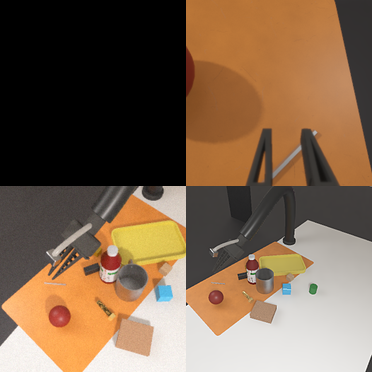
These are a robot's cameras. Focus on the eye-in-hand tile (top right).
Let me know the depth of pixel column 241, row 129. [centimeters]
20.3 cm
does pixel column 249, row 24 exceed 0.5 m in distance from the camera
No
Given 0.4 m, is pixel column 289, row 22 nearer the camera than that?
Yes
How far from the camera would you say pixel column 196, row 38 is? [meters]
0.217 m
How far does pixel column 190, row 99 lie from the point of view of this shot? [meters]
0.202 m
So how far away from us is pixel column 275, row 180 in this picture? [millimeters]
197 mm
